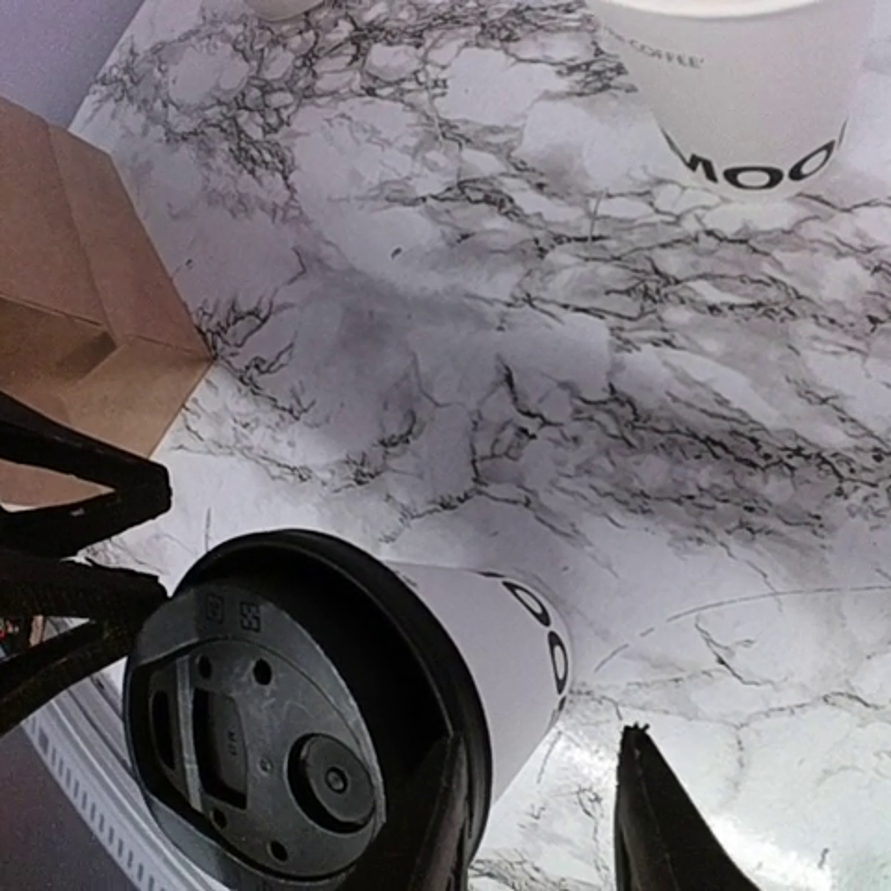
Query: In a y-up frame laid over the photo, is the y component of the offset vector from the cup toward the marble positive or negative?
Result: negative
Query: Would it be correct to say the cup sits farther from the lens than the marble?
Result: no
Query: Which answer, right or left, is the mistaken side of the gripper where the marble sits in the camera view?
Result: left
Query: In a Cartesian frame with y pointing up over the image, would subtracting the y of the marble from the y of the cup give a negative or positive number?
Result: positive
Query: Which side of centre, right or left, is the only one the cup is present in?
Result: right
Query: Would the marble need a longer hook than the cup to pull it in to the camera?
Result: yes
